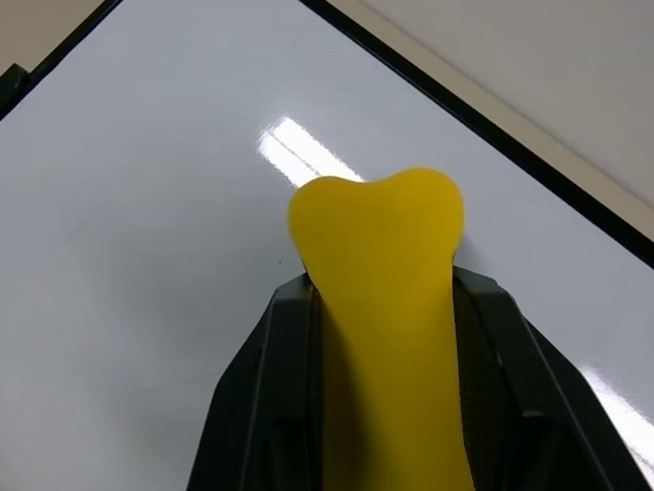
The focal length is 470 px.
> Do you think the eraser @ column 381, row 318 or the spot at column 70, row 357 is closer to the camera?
eraser @ column 381, row 318
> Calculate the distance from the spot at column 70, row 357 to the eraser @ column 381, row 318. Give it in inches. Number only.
3.4
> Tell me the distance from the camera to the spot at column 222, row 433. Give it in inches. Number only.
2.5
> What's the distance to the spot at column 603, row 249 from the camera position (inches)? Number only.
4.0
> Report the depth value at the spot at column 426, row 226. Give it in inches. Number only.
3.6
